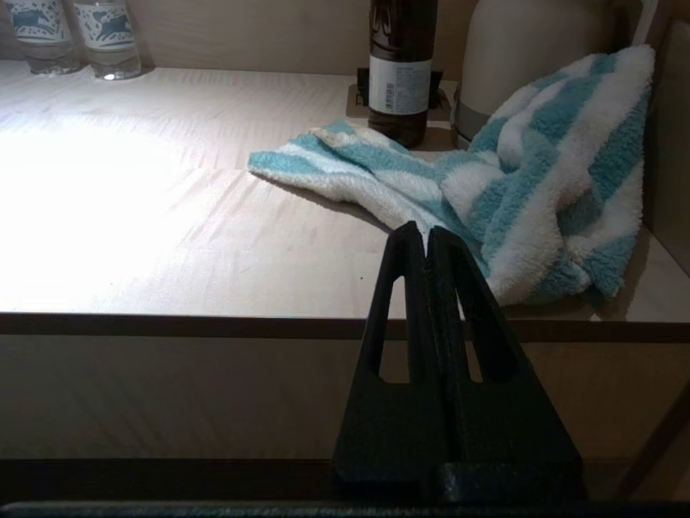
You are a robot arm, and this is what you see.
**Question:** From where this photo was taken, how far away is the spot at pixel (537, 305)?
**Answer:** 0.299 m

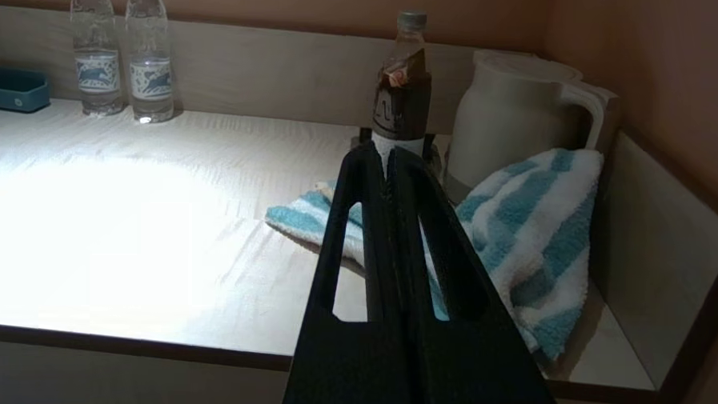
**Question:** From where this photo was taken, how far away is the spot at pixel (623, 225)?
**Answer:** 0.496 m

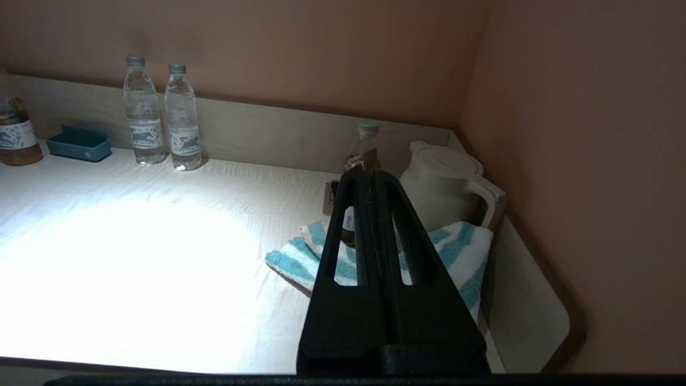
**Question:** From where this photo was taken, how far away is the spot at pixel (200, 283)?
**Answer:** 0.526 m

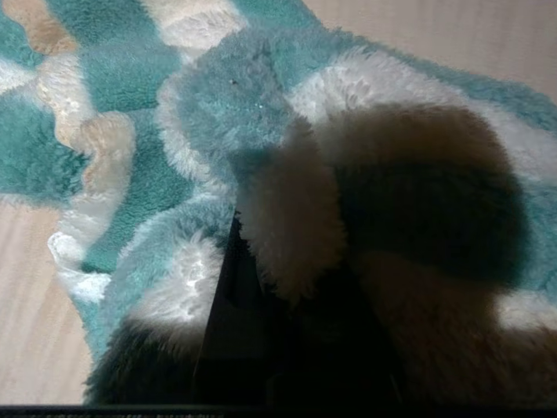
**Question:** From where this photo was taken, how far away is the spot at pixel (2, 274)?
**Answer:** 0.159 m

